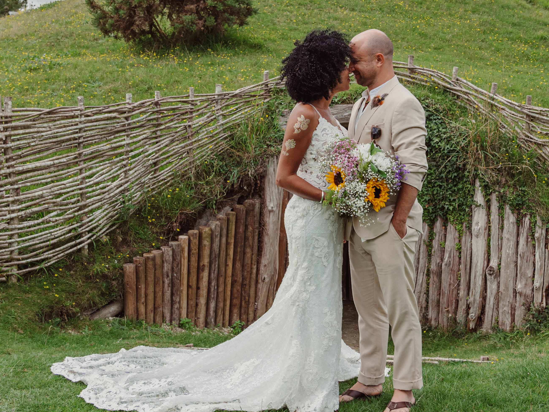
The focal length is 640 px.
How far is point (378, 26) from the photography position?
48.7 ft

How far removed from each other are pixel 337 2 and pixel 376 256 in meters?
14.7

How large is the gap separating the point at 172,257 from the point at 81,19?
12.8 meters

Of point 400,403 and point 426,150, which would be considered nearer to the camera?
point 400,403

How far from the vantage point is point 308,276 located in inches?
152

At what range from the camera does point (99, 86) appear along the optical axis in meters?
11.4

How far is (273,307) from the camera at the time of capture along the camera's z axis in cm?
407

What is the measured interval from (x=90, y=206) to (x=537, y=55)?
1208 centimetres

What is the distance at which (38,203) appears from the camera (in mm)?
6212

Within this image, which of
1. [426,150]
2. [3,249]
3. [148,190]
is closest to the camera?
[426,150]

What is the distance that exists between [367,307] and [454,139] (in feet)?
11.6

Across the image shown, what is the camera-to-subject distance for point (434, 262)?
6.63m

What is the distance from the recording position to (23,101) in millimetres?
10810

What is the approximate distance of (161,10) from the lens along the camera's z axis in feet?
44.6

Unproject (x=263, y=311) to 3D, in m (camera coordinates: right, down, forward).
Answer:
(-0.10, 1.13, 7.13)

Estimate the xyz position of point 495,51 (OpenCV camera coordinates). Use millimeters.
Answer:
(5360, -3738, 14737)

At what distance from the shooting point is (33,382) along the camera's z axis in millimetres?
4255

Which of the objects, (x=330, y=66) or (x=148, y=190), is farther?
(x=148, y=190)

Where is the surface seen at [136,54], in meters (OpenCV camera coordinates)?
(-2.89, -3.21, 13.67)

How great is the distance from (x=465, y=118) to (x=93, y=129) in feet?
13.0

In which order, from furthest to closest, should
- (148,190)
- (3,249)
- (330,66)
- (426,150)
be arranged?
(148,190) → (3,249) → (426,150) → (330,66)

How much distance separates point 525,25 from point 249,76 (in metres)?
9.60

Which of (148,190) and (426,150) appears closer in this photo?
(426,150)
